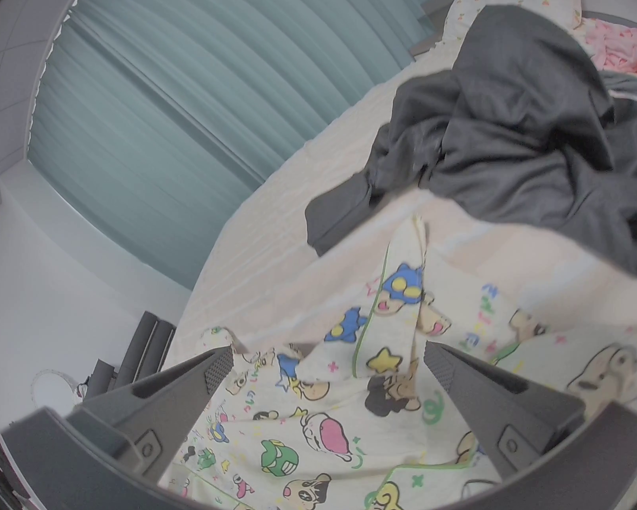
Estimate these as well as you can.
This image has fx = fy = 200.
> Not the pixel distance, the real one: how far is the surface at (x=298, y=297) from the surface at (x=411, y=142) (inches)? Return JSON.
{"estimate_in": 9}
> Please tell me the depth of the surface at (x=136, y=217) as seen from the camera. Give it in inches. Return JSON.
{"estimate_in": 58}
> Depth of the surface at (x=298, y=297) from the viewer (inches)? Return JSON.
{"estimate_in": 11}
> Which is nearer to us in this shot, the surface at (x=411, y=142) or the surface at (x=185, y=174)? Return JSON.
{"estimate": "surface at (x=411, y=142)"}
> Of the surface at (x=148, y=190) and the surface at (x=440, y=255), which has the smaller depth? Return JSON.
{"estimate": "surface at (x=440, y=255)"}
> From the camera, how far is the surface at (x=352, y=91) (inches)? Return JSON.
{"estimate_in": 40}
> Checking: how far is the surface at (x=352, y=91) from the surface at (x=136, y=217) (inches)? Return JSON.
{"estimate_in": 80}
